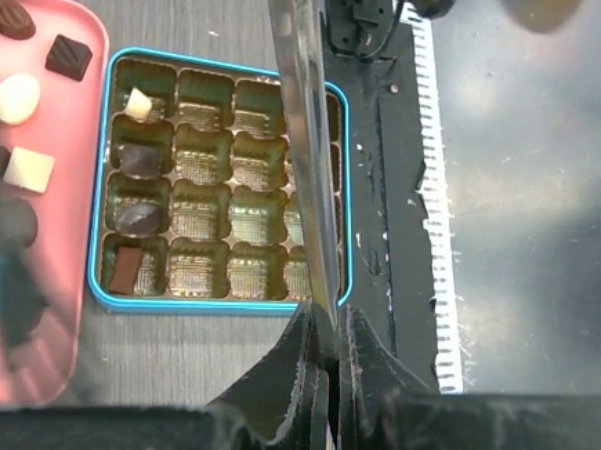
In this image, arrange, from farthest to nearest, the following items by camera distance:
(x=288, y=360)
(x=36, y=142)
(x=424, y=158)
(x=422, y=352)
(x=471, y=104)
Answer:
(x=471, y=104) > (x=424, y=158) > (x=422, y=352) > (x=36, y=142) > (x=288, y=360)

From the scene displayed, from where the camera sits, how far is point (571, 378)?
521 millimetres

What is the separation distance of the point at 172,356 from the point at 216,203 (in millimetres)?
121

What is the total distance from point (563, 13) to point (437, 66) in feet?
0.708

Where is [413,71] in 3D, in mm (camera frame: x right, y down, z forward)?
(114, -154, 543)

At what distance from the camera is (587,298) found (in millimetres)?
552

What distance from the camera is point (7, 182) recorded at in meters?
0.392

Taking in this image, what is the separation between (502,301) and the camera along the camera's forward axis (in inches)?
20.26

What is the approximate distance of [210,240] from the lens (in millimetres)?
416

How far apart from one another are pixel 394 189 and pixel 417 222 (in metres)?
0.038

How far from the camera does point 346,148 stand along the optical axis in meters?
0.433

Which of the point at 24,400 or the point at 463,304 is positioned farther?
the point at 463,304

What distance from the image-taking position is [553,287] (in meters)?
0.540

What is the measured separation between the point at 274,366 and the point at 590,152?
61.8 centimetres

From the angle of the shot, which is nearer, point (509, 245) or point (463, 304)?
point (463, 304)

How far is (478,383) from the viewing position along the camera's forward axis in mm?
486

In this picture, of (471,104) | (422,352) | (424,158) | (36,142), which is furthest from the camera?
(471,104)

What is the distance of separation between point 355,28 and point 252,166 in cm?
18.2

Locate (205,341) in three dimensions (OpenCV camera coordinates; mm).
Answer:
(-73, 90, 419)

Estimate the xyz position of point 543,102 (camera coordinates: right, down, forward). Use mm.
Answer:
(273, -138, 595)

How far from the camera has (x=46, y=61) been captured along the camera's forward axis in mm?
420

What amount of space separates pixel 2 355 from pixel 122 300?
96mm

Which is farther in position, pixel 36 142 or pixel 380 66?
pixel 380 66
